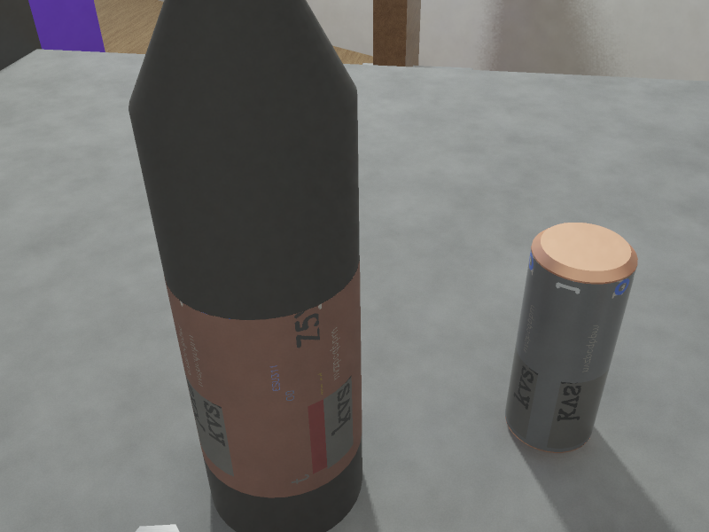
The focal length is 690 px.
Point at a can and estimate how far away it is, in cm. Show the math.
Location: (567, 333)
Opposite edges: (518, 325), (613, 349)
Span in the image = √((613 − 518)² + (349 − 325)²) = 98 px
Real span ≈ 5.0 cm
Depth = focal length × real span / span in the image = 690 × 5.0 / 98 = 35.2 cm
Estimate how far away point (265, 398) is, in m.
0.306
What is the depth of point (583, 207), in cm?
64.7
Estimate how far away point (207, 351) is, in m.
0.297
